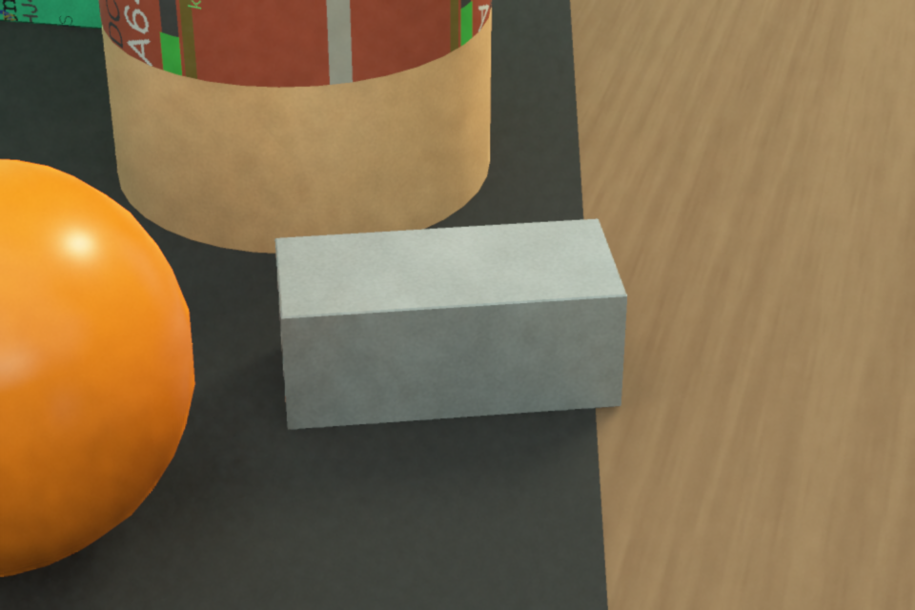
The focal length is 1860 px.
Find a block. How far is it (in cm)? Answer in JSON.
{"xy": [449, 323], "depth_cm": 34.2}
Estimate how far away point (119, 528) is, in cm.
32.6
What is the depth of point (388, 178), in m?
0.40
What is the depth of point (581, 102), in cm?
47.0
